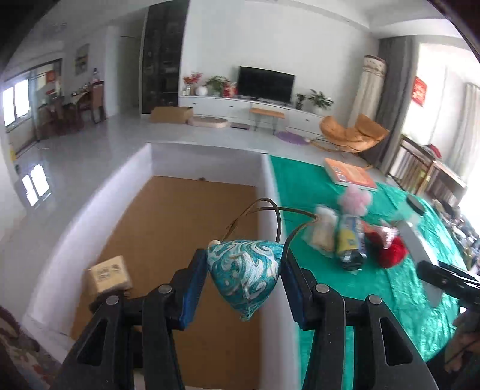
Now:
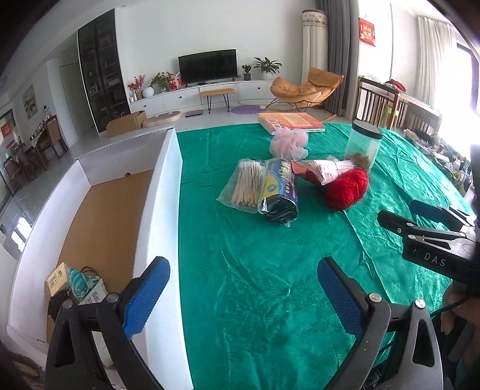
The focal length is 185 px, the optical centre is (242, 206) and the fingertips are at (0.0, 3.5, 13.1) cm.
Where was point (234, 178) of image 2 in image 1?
[314, 222]
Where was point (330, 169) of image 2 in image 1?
[389, 236]
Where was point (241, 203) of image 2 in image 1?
[320, 246]
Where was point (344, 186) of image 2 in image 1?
[395, 251]
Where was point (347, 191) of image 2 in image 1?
[395, 255]
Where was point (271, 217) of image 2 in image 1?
[345, 264]
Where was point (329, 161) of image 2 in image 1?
[387, 228]
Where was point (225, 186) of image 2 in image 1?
[306, 226]
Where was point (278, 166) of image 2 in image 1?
[354, 223]
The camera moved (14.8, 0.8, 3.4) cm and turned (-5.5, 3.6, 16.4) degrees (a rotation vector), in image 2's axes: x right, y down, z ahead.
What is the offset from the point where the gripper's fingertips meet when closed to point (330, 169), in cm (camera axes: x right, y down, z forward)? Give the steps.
In image 1: (389, 236)
Lens distortion: too large to triangulate
Depth ≈ 29.3 cm
Right of the camera ≈ 15.4 cm
Down from the camera ≈ -6.4 cm
From the fingertips = (right, down, depth) - fingertips = (15.4, -6.4, 29.3) - (0.0, 3.5, 13.1) = (15.4, -9.9, 16.2) cm
Is that point where the fingertips would close? no
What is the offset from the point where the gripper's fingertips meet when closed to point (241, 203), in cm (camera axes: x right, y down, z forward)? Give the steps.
In image 1: (320, 246)
Lens distortion: too large to triangulate
Depth ≈ 32.3 cm
Right of the camera = (x - centre x) × depth / focal length = (241 - 242) × 32.3 / 185 = -0.2 cm
Down from the camera = (y - centre y) × depth / focal length = (203 - 206) × 32.3 / 185 = -0.5 cm
From the fingertips = (right, down, depth) - fingertips = (-0.2, -0.5, 32.3) - (0.0, 3.5, 13.1) = (-0.2, -4.0, 19.2) cm
Is that point where the fingertips would close? no
